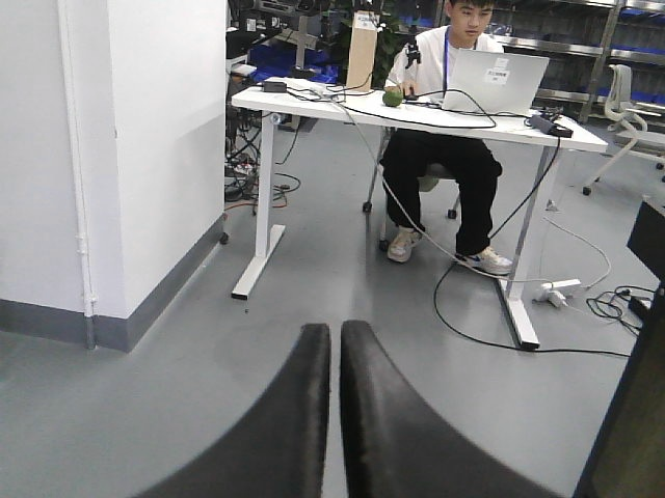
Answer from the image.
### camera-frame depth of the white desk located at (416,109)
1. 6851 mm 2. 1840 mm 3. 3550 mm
2

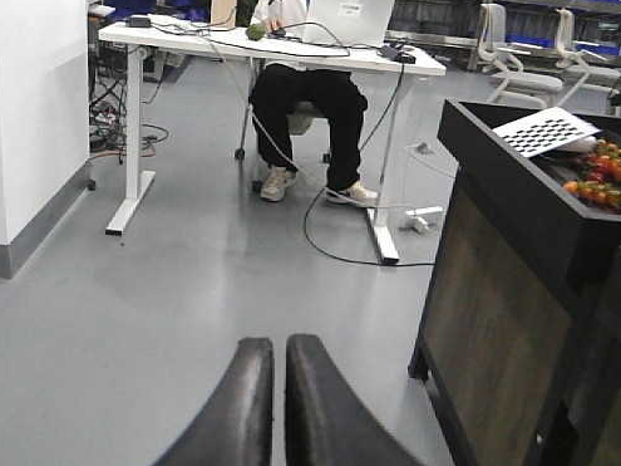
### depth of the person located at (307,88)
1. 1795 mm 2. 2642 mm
2

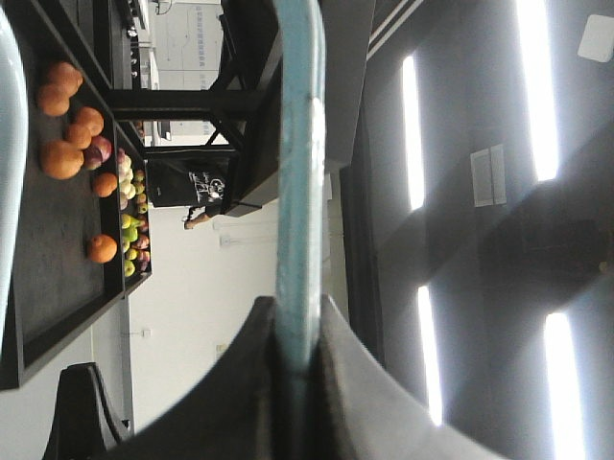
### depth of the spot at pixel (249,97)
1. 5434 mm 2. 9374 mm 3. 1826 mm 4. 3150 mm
3

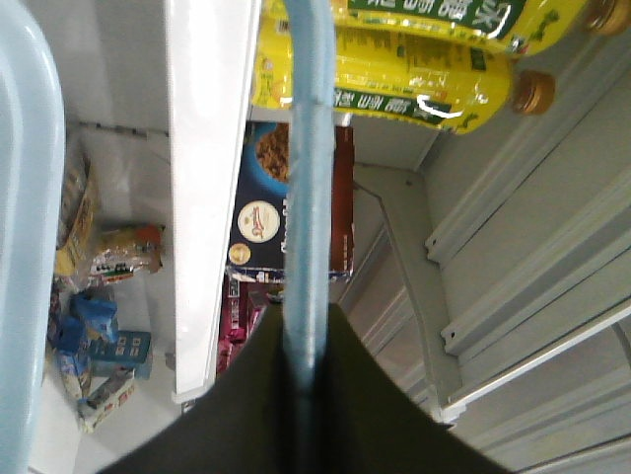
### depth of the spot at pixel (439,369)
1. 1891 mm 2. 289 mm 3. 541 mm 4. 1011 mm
3

